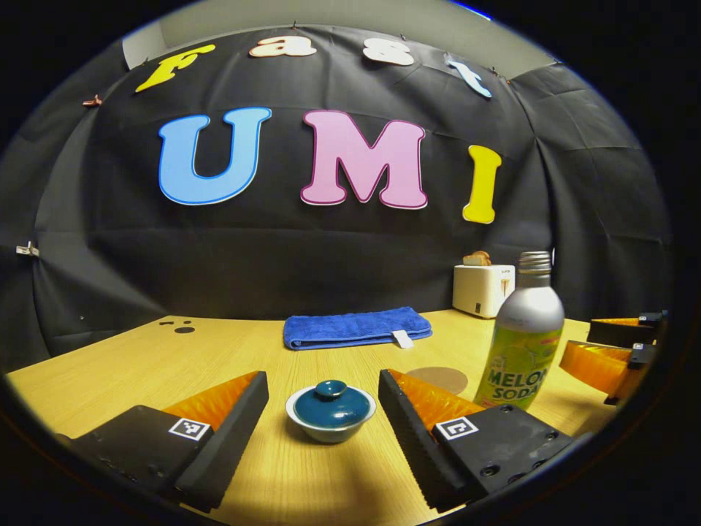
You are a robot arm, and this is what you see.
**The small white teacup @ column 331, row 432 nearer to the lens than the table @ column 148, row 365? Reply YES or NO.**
YES

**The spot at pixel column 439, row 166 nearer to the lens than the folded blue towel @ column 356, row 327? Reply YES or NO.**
NO

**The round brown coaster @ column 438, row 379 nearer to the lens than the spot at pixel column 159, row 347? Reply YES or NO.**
YES

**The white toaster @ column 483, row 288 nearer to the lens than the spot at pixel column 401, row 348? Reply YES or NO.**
NO

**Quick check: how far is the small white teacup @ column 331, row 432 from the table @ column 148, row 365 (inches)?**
about 14.0 in

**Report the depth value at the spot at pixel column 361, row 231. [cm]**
about 65.2 cm

